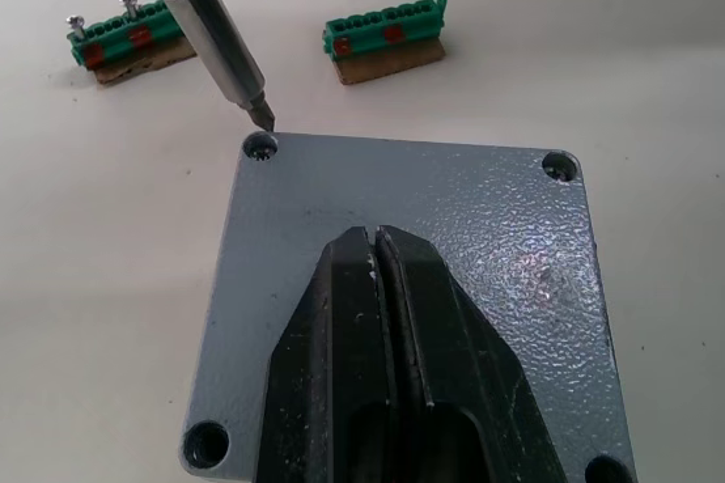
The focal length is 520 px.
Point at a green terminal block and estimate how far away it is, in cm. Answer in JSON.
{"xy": [367, 33], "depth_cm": 18.4}
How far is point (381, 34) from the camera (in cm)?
18.6
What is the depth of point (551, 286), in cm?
9.6
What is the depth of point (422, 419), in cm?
6.1
